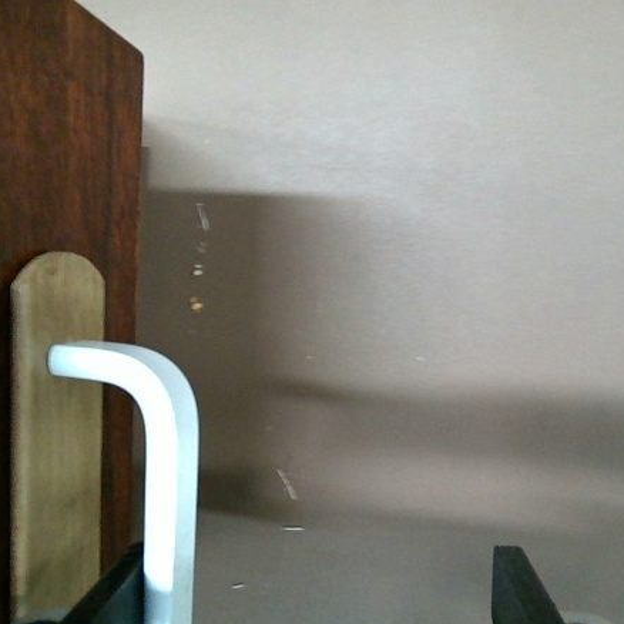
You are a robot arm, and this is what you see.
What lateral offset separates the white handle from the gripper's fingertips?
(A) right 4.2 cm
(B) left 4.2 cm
(B)
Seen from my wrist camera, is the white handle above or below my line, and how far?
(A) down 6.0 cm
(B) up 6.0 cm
(B)
